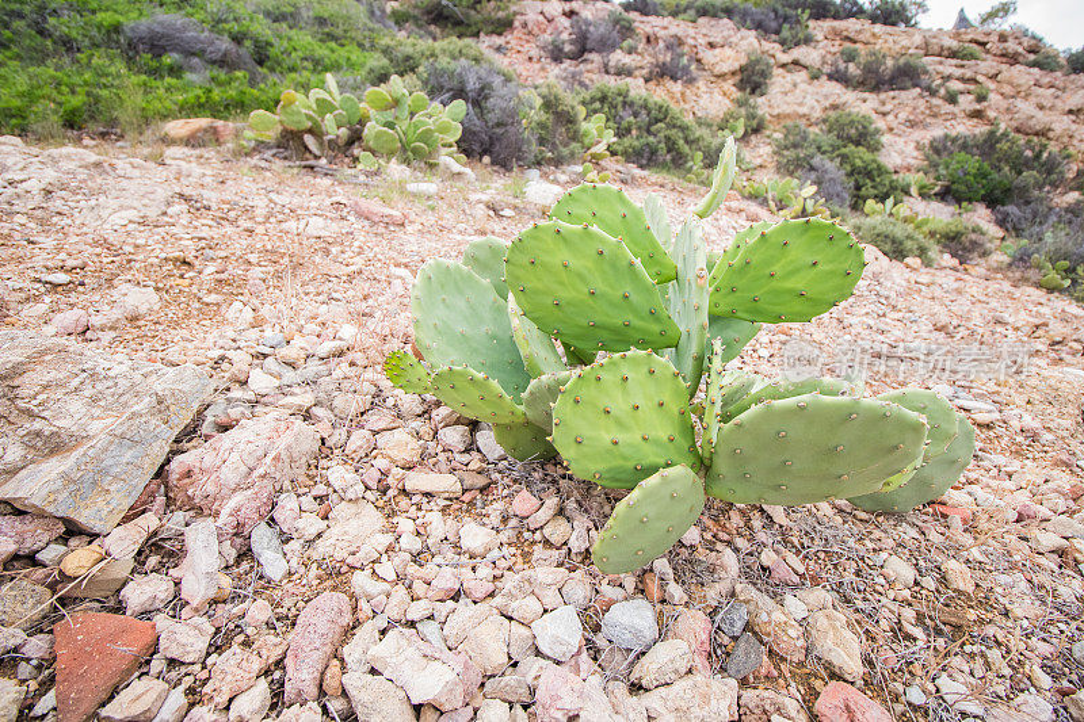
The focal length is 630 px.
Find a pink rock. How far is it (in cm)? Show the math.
Position in the image: (243, 470)
Edge pixels: (178, 504), (315, 431)
Size in the image = √((315 − 178)² + (504 − 431)²) = 155 px
Physical size ≈ 21.0 cm
Depth = focal length × physical size ÷ size in the image = 630 × 21.0 ÷ 155 = 85.4 cm
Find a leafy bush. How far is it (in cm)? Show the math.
Position in the image: (651, 128)
Edge pixels: (579, 95), (717, 156)
Size in the image = √((717 − 579)² + (156 − 95)²) = 151 px
Physical size ≈ 99.5 cm
Depth = focal length × physical size ÷ size in the image = 630 × 99.5 ÷ 151 = 415.1 cm
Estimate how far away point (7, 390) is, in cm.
82.8
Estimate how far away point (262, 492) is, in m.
0.836
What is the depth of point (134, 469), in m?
0.826
